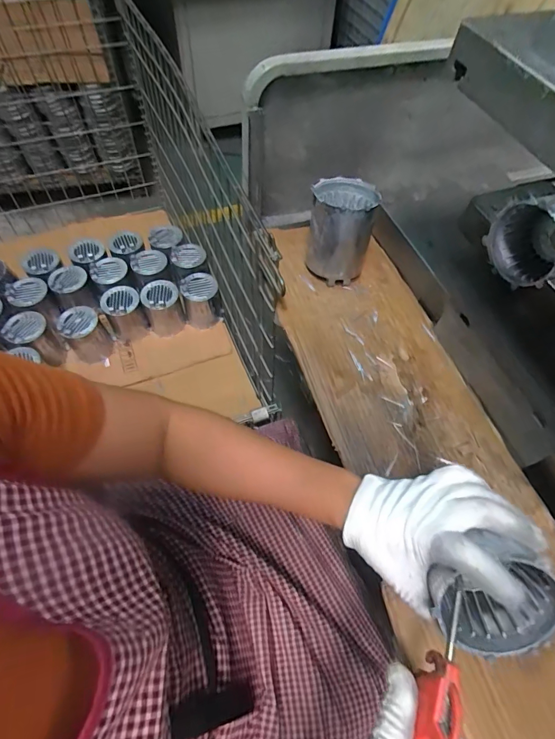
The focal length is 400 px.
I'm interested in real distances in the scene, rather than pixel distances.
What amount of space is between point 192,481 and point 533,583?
0.989ft

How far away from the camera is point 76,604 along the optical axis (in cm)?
23.6

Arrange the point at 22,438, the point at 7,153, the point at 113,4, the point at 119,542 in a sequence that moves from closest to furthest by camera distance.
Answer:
the point at 22,438, the point at 119,542, the point at 113,4, the point at 7,153

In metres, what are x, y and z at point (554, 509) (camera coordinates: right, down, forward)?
(0.333, 0.168, 0.485)

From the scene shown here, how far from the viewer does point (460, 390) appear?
52.3 centimetres

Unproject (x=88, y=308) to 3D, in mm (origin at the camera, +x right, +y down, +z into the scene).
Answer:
(-429, -139, 915)

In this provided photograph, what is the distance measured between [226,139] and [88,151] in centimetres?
73.3

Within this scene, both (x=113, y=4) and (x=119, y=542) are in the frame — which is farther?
(x=113, y=4)

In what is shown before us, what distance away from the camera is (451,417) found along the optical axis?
20.08 inches

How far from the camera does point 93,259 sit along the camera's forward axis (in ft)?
3.241

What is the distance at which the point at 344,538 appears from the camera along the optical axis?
0.370 m

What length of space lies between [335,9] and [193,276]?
1605 mm

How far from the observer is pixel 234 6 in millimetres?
1649

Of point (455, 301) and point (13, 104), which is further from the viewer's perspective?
point (13, 104)

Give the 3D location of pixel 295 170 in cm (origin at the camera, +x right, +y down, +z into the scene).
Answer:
(2.9, -32.0, 64.8)

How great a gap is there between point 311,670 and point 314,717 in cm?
4.4

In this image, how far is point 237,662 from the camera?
17.63 inches

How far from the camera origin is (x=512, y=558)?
290 mm

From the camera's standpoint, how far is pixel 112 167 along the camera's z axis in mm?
1659

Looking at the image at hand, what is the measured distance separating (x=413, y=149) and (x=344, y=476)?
0.572 m

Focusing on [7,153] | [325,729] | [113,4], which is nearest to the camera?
[325,729]

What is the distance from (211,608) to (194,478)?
0.176 meters

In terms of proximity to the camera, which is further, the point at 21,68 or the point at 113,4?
the point at 21,68
